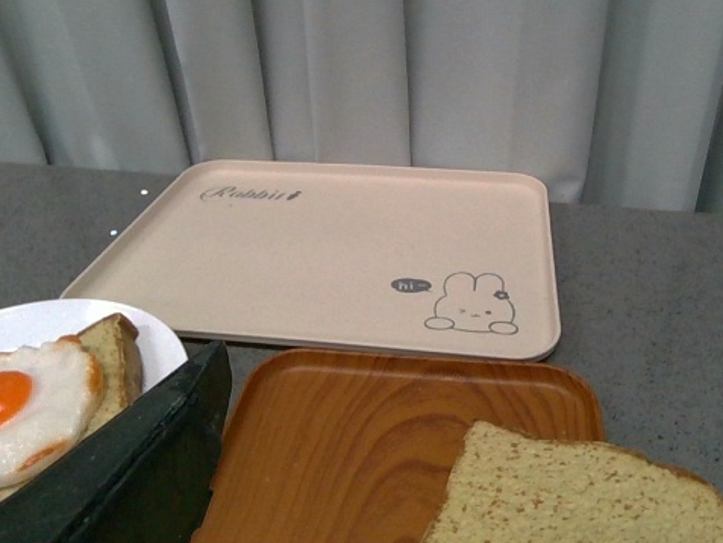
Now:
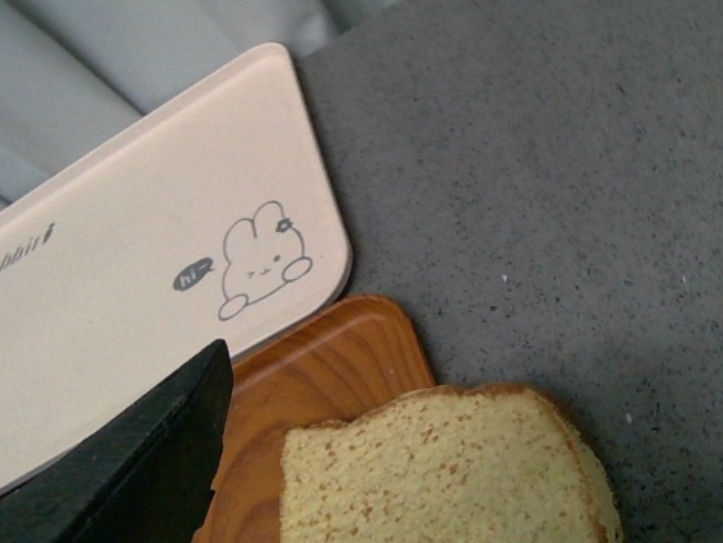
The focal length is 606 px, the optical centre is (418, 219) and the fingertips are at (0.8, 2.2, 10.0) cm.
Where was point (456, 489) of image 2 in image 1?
[627, 520]
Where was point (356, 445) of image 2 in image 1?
[541, 455]
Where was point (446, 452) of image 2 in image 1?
[624, 494]
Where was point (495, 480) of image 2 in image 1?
[664, 529]
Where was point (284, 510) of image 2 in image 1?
[456, 468]
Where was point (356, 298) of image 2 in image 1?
[558, 369]
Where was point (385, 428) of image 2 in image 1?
[572, 456]
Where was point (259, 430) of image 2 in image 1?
[435, 413]
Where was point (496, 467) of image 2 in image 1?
[668, 522]
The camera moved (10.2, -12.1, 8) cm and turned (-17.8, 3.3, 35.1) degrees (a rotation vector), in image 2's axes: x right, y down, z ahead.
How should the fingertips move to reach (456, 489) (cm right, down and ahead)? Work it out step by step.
Same point in image 1: (627, 520)
Lens distortion: small
With the camera's turn undone = (627, 520) rotated by (17.8, -3.3, -35.1) degrees = (648, 173)
Parallax in y = 173 - 489 = -316 px
Pixels from centre = 173 - 219 = -46 px
Depth = (focal length * move down - pixels from centre * move ahead) / parallax = (606 * (-12.1) - (-46) * 8) / (-316) = (-7332.6 - (-368)) / (-316) = -6964.6 / (-316) = 22.0 cm
Right of the camera = (x - centre x) * depth / focal length = (456 - 418) * 22.0 / 606 = 1.4 cm
Down from the camera = (y - centre y) * depth / focal length = (489 - 219) * 22.0 / 606 = 9.8 cm
Offset = (right, down, depth) - fingertips = (1.4, 9.8, 22.0) - (0.8, 2.2, 10.0) = (0.6, 7.6, 12.0) cm
Would the fingertips close on that exact spot? no
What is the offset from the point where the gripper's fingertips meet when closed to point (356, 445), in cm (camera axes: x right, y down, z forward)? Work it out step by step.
Same point in image 1: (541, 455)
Lens distortion: small
With the camera's turn undone = (541, 455) rotated by (17.8, -3.3, -35.1) degrees = (554, 171)
Parallax in y = 171 - 445 = -274 px
Pixels from centre = 171 - 219 = -48 px
Depth = (focal length * move down - pixels from centre * move ahead) / parallax = (606 * (-12.1) - (-48) * 8) / (-274) = (-7332.6 - (-384)) / (-274) = -6948.6 / (-274) = 25.4 cm
Right of the camera = (x - centre x) * depth / focal length = (356 - 418) * 25.4 / 606 = -2.6 cm
Down from the camera = (y - centre y) * depth / focal length = (445 - 219) * 25.4 / 606 = 9.5 cm
Offset = (right, down, depth) - fingertips = (-2.6, 9.5, 25.4) - (0.8, 2.2, 10.0) = (-3.4, 7.3, 15.4) cm
Would the fingertips close on that exact spot? no
